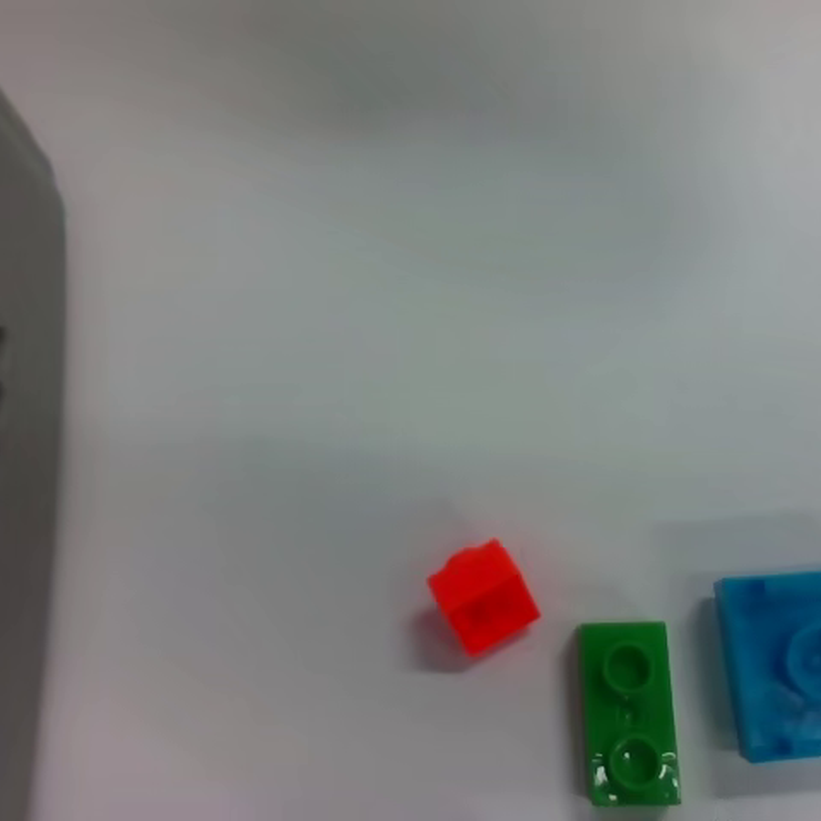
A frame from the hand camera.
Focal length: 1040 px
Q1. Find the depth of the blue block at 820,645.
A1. 186 millimeters

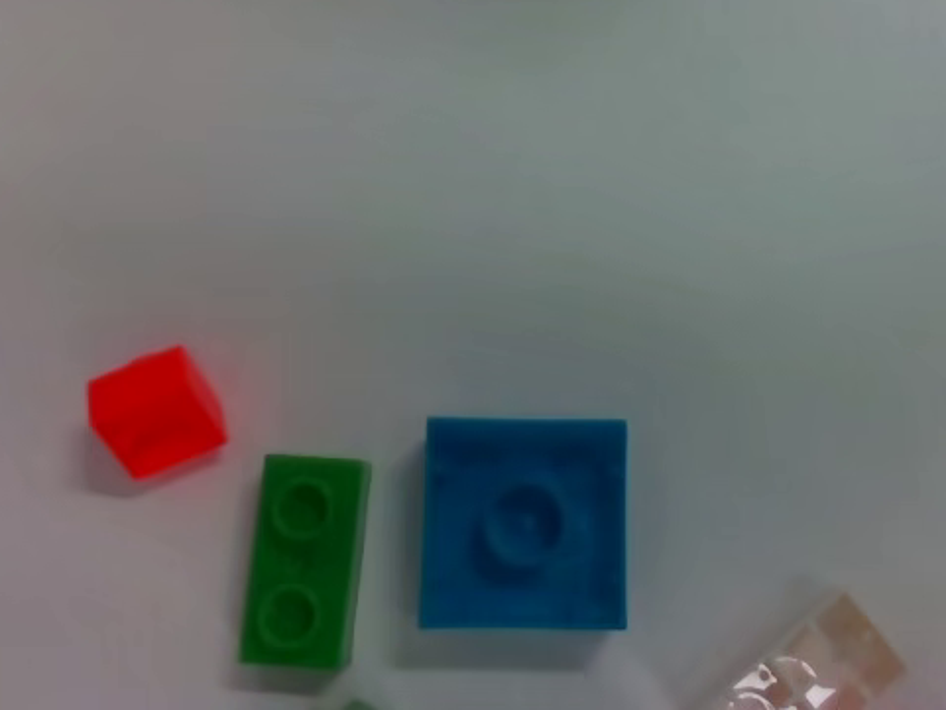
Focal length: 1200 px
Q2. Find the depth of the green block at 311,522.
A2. 186 millimeters

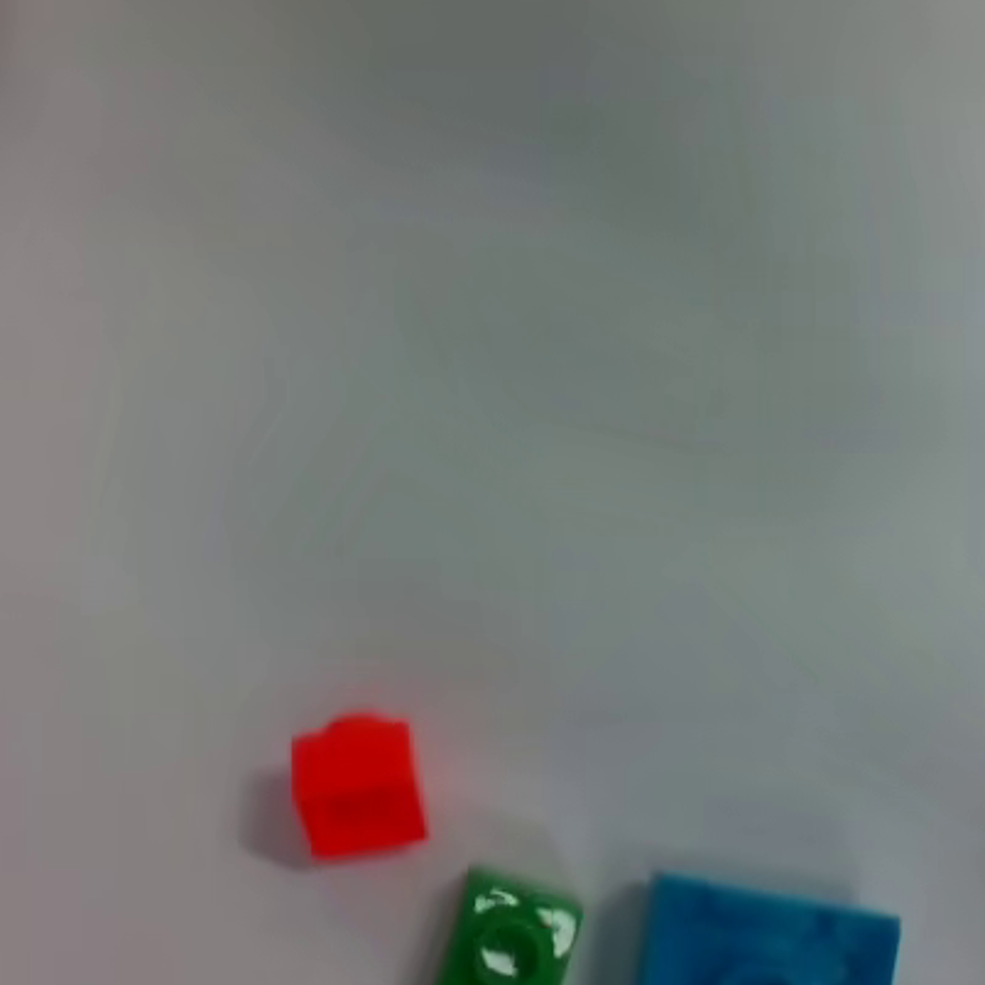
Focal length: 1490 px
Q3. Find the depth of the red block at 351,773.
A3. 191 millimeters

